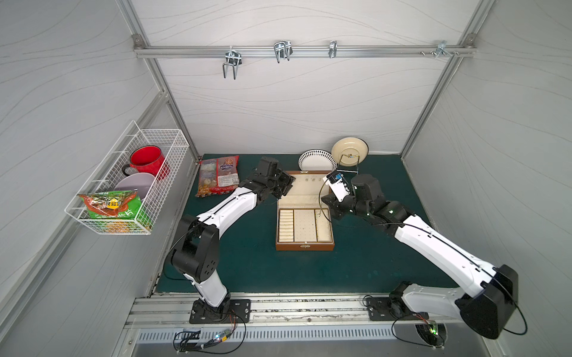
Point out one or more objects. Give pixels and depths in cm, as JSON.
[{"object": "white wire basket", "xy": [127, 194], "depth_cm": 55.8}, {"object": "grey plate in basket", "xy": [142, 182], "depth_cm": 65.2}, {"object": "wire plate stand", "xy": [337, 169], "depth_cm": 113.6}, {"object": "green snack bag", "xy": [121, 210], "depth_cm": 54.5}, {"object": "red snack bag", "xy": [220, 175], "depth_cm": 109.4}, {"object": "cream plate", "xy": [348, 152], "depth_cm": 105.5}]
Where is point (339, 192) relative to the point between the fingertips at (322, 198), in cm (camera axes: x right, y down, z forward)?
3.8, -3.1, -9.9
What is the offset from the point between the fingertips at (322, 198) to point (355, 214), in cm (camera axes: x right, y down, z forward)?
8.3, 3.4, -11.5
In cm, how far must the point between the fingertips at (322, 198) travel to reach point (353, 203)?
14.7
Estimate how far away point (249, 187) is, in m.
0.643
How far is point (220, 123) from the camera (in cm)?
108.7
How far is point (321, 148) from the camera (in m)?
1.241
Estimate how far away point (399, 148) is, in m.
1.252
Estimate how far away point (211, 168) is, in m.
1.118
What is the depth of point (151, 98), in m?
0.884
